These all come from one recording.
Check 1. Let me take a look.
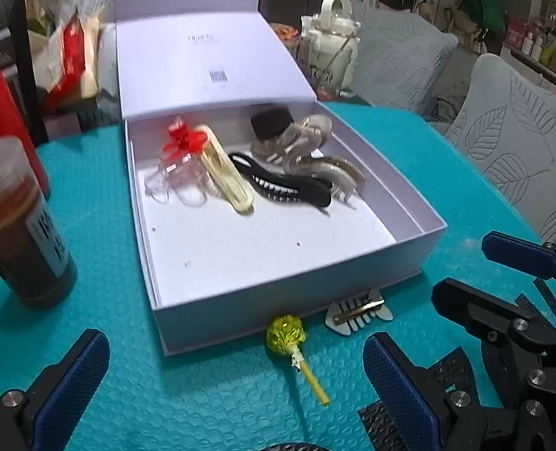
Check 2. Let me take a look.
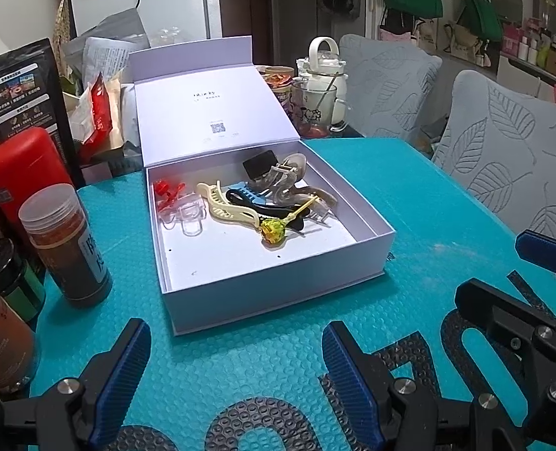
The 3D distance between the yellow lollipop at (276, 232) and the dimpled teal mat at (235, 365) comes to 150 mm.
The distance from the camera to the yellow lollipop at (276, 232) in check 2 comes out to 334 mm.
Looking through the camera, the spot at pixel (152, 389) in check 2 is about 210 mm away.
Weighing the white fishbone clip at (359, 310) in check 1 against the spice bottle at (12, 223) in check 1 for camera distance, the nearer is the spice bottle.
